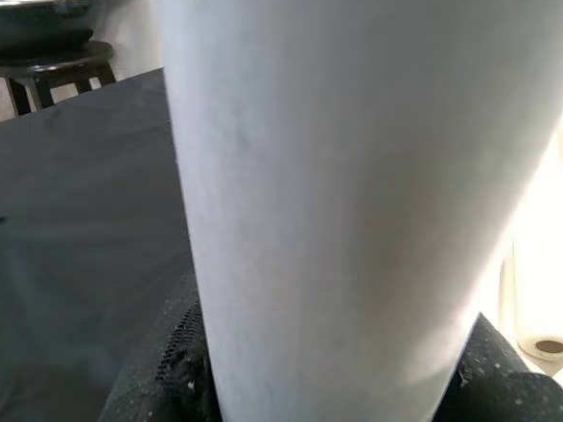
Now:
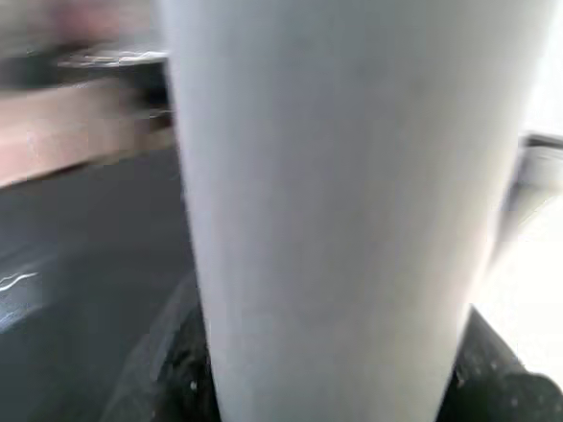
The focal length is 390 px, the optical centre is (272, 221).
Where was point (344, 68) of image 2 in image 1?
out of view
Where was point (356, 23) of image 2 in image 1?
out of view
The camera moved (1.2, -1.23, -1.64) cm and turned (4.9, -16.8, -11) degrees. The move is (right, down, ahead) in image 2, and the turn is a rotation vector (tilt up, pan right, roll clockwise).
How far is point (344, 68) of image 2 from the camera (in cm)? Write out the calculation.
In image 1: out of view, so can't triangulate
Depth by eye ≈ 4.2 cm
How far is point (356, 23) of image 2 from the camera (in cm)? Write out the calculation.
In image 1: out of view, so can't triangulate
Depth by eye ≈ 4.0 cm
